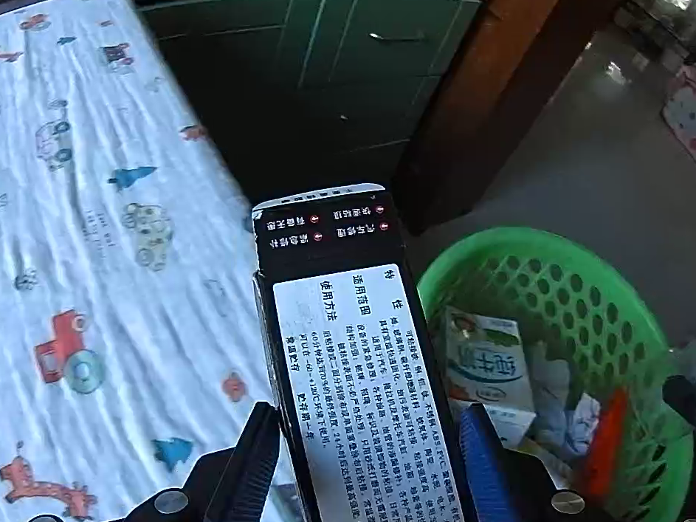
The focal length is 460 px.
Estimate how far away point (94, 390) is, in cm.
18.0
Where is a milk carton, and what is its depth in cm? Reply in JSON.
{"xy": [488, 362], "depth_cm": 32.0}
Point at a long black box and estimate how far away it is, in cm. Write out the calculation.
Pixel: (367, 413)
Edge pixels: (284, 433), (444, 391)
Size in the image = √((444 - 284)² + (433 - 391)²) = 165 px
True size ≈ 4.3 cm
Depth = focal length · true size / size in the image = 460 · 4.3 / 165 = 12.0 cm
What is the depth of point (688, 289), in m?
1.801
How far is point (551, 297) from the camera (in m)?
0.400
